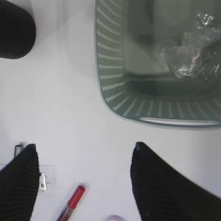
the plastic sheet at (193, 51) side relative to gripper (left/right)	Right.
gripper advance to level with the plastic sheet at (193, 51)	14 cm.
